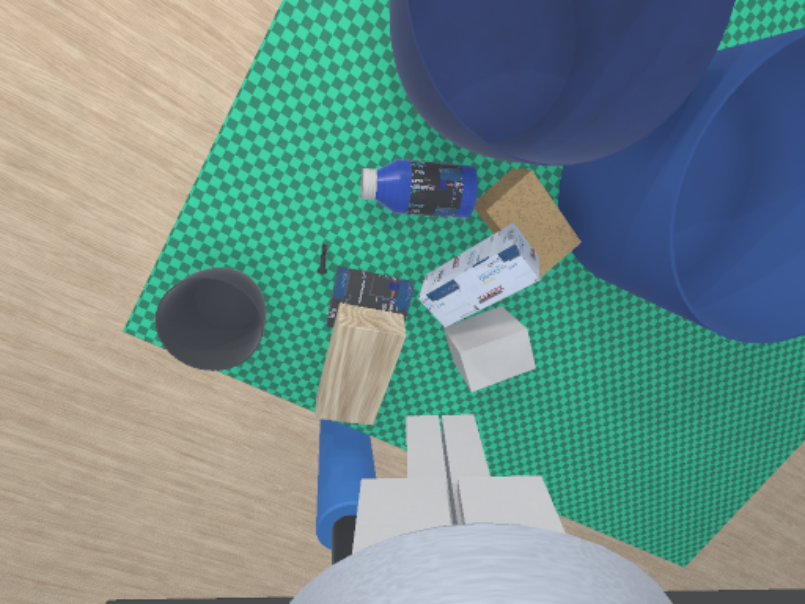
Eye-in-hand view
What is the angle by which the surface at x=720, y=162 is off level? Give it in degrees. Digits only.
0
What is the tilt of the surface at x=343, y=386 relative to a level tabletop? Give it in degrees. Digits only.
16
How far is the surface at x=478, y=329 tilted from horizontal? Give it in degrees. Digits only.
90
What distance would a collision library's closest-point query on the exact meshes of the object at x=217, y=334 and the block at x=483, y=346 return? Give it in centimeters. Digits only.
20
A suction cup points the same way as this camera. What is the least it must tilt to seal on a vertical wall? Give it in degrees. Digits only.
69
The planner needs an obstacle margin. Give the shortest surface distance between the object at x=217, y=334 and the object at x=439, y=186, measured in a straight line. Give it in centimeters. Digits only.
14
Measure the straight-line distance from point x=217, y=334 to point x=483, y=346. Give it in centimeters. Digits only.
29
